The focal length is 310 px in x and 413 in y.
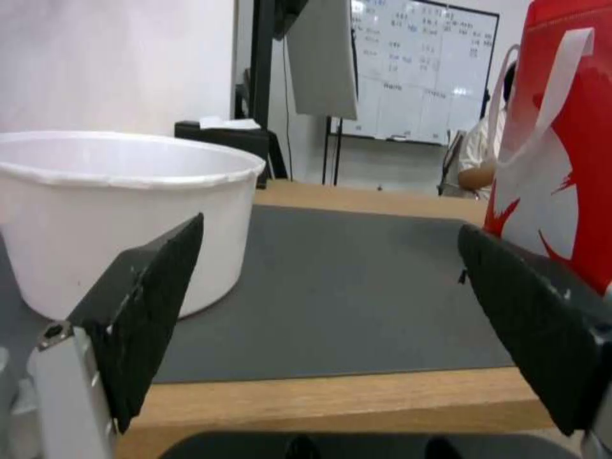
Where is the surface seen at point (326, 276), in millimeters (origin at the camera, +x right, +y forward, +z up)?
(25, 359, -40)

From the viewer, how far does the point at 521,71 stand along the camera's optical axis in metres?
0.425

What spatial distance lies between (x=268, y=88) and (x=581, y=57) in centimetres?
71.2

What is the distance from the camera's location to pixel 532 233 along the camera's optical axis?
449 mm

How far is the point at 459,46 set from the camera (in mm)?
2797

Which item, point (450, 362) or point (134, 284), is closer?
point (134, 284)

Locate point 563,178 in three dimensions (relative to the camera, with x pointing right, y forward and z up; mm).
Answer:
(325, 384, 49)

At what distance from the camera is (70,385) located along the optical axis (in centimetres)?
6.1

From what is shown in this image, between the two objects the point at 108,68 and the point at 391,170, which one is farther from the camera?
the point at 391,170

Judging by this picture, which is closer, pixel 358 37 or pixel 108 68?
pixel 108 68

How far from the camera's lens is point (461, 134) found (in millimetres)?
2155

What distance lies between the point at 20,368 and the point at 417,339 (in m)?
0.299

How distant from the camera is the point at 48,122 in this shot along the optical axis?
685 millimetres

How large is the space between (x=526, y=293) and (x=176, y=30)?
2.639 feet

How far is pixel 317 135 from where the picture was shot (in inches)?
116.59

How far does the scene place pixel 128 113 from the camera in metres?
0.719

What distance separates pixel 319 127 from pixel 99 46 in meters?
2.374
